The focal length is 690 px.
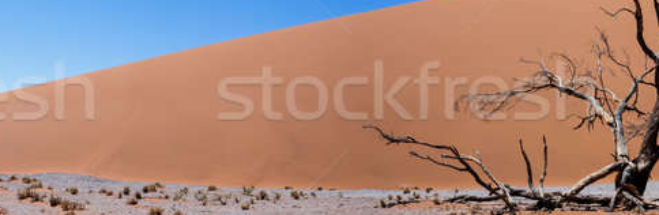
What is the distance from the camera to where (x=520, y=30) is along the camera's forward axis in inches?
1124

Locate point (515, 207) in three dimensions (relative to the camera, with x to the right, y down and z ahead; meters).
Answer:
(2.92, 1.58, 10.58)

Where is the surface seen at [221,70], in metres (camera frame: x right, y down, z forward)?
(-4.69, -1.65, 30.76)

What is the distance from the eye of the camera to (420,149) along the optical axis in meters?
21.8

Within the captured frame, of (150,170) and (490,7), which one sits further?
(490,7)

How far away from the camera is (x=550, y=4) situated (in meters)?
31.2

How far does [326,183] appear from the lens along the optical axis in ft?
67.0

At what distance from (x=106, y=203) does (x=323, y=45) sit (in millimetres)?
19807

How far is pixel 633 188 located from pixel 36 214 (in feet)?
28.3

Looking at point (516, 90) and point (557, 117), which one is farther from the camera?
point (557, 117)

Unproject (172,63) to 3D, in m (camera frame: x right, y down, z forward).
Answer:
(-7.39, -2.11, 33.59)

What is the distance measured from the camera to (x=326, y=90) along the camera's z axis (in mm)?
26229

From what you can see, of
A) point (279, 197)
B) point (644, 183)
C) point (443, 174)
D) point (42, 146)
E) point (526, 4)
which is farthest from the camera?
point (526, 4)

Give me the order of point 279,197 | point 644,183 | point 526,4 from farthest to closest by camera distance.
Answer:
point 526,4
point 279,197
point 644,183

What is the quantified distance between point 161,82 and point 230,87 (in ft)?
12.0

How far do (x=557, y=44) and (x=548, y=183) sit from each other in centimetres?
936

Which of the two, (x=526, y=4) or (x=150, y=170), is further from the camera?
(x=526, y=4)

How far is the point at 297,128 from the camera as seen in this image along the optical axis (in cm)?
2398

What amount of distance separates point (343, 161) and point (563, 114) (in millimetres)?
7917

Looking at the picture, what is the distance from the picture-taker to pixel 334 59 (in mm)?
28883

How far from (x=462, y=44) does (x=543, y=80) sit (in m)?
15.4

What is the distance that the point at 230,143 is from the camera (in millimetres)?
23510

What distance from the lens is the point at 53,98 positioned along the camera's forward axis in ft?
104
